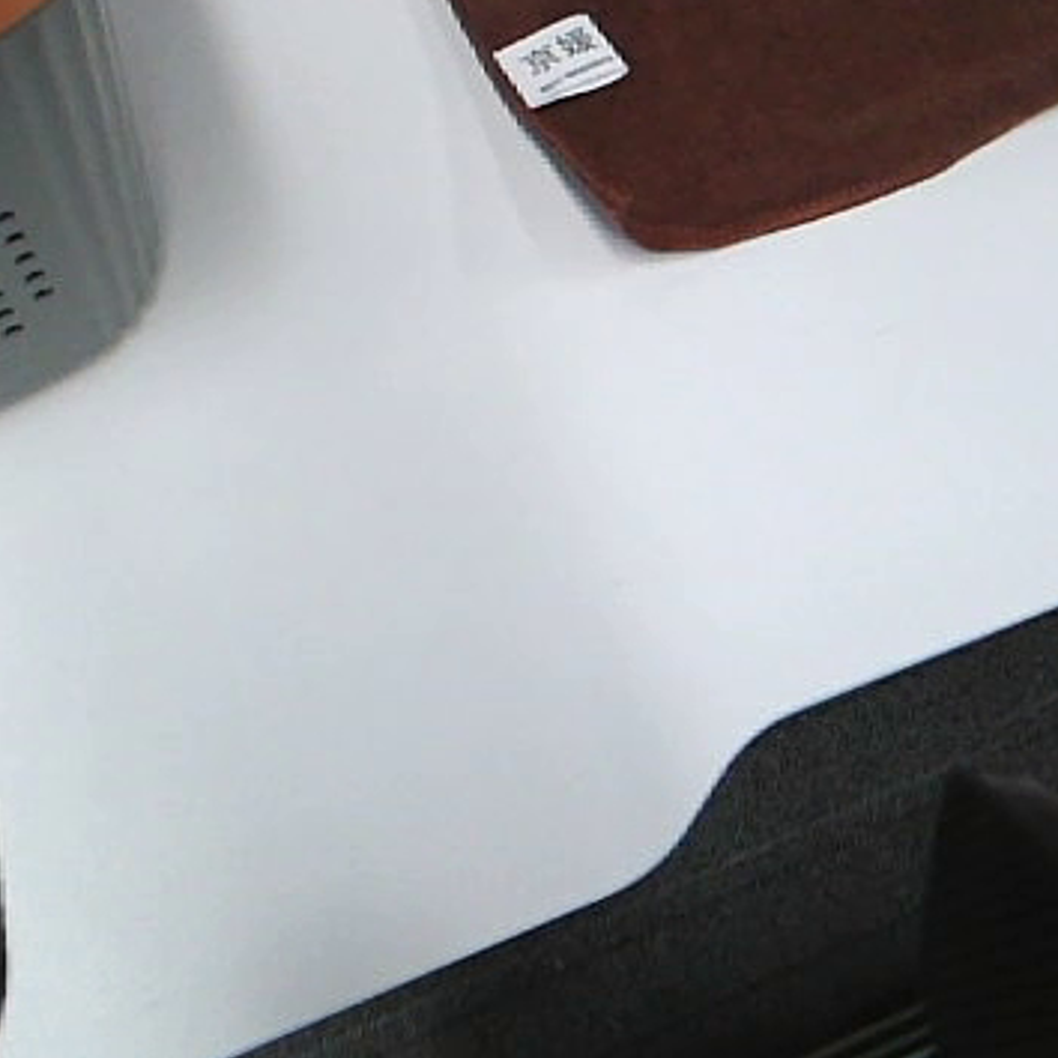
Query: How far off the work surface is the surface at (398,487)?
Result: It's 0.0 cm up.
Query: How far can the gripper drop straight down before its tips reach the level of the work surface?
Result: The drop is 26.3 cm.
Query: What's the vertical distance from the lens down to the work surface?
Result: It's 38.8 cm up.
